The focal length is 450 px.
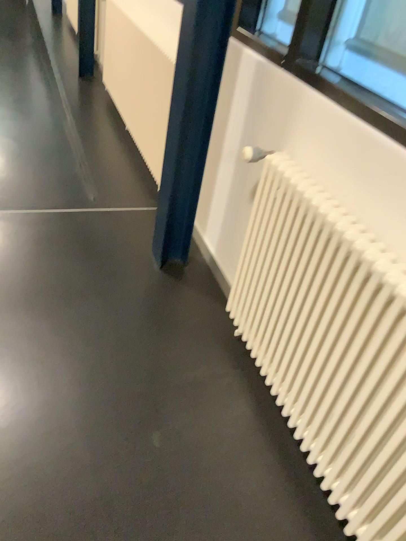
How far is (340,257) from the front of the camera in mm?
1273

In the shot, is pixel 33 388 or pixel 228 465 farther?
pixel 33 388

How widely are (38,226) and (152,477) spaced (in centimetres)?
154

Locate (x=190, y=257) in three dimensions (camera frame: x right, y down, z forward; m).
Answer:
(-0.07, -0.04, 2.47)

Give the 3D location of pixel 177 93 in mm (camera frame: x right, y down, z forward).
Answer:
(-106, -741, 1938)

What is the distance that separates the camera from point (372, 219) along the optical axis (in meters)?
1.27

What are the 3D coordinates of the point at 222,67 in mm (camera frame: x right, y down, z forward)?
(90, -900, 2049)

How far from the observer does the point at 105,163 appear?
3.20 metres

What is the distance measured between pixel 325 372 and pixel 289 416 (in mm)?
335

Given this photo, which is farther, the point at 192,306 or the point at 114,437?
the point at 192,306

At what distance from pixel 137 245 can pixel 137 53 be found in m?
1.68

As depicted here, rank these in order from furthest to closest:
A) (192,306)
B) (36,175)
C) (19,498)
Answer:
1. (36,175)
2. (192,306)
3. (19,498)

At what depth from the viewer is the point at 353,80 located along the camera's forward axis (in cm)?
161

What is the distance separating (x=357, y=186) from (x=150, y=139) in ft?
6.57

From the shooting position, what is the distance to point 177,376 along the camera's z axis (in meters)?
1.78

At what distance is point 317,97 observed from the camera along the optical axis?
149cm

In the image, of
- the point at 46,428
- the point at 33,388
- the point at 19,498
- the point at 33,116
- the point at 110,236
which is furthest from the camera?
the point at 33,116

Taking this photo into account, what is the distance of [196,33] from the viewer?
5.76 ft

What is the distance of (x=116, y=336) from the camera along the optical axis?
6.25 ft

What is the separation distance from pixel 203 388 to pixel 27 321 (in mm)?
787

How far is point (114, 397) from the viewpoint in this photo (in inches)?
65.2

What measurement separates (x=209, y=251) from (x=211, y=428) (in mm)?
1063

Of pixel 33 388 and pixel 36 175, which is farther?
pixel 36 175
